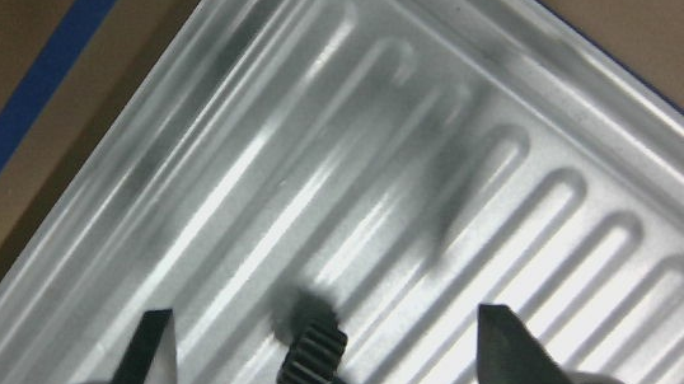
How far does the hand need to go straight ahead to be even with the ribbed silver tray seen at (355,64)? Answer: Roughly 0.4 in
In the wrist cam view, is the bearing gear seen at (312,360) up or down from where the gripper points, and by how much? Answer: Down: 0.4 in
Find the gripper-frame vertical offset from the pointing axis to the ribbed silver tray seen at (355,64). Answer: Up: 2.8 in
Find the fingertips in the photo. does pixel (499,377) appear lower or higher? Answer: Lower
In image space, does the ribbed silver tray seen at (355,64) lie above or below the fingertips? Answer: Above
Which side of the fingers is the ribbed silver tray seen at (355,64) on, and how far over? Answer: Right: 0.4 in
